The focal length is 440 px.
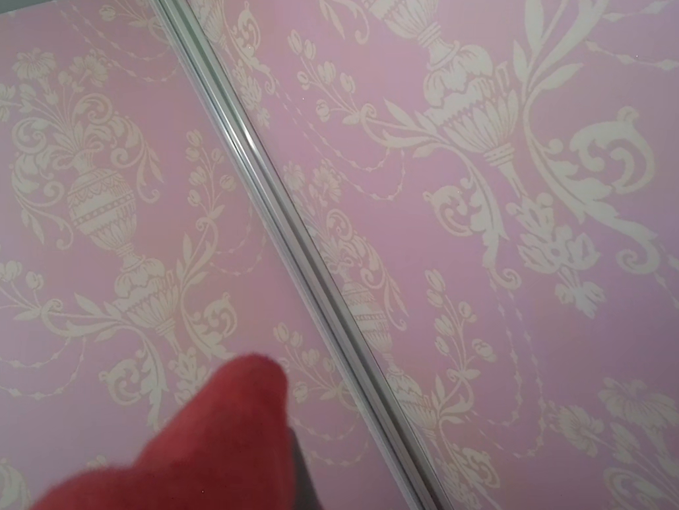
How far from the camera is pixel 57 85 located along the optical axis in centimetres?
49.5

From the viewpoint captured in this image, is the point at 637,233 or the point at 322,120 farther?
the point at 322,120

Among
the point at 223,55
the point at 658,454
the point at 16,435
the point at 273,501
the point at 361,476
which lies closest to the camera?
the point at 273,501

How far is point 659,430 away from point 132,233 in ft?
1.715

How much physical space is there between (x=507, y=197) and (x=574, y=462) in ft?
0.802

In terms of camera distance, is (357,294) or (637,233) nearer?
(637,233)

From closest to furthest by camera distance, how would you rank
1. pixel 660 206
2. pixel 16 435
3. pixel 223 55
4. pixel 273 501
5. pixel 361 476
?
1. pixel 273 501
2. pixel 660 206
3. pixel 16 435
4. pixel 223 55
5. pixel 361 476

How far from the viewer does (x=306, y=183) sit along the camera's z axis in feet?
1.879

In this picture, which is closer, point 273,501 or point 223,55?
point 273,501

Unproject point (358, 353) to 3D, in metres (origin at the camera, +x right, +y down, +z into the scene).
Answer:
(0.019, 0.121, 0.642)

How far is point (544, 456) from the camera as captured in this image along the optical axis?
1.629 feet

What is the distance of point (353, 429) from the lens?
2.139ft

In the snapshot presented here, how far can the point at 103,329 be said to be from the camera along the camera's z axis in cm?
49.3

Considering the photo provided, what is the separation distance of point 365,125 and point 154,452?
410 mm

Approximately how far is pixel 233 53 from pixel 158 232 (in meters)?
0.243

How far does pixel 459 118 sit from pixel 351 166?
14.8 cm

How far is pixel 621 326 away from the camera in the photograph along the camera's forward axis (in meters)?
0.369

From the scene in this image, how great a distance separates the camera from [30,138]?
0.472 meters

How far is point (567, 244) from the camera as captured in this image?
366mm

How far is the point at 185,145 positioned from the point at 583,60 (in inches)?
17.97

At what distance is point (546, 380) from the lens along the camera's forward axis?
0.447 metres

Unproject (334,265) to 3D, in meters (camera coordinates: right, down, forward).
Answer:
(-0.011, 0.011, 0.616)

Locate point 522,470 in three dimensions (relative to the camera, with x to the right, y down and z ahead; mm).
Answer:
(179, 202, 530)
